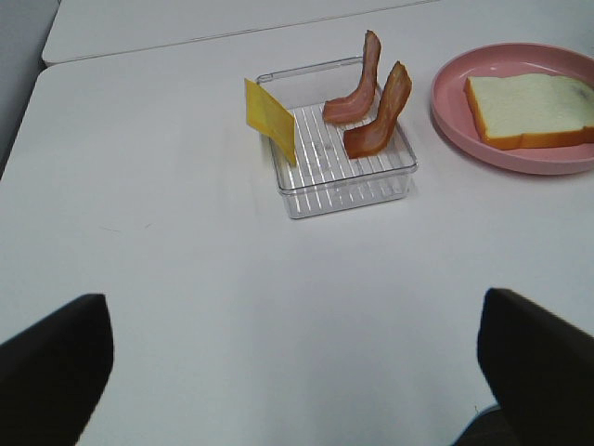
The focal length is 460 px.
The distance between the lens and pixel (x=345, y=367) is 35.8 cm.
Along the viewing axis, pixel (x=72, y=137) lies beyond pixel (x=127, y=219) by 9.5 cm.
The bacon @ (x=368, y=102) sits 53.0 cm from the camera.
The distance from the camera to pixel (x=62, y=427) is 9.7 cm.
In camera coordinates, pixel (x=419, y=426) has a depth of 32.7 cm.
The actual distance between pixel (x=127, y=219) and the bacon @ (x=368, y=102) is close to 29.5 cm.
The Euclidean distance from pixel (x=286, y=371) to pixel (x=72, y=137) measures 40.2 cm.
